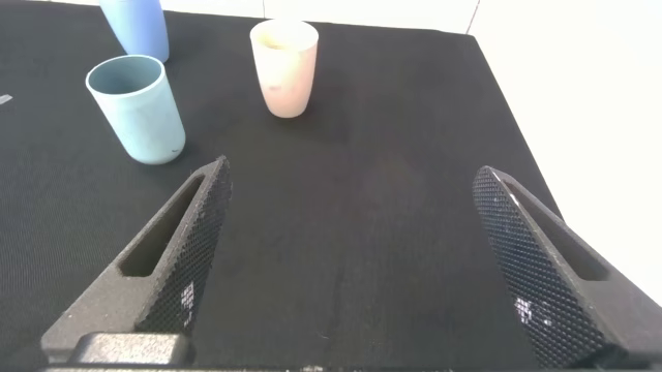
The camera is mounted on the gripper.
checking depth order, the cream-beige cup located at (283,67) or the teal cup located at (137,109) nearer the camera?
the teal cup
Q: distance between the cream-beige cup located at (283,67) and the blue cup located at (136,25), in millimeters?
236 mm
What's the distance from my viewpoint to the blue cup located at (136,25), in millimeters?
451 mm
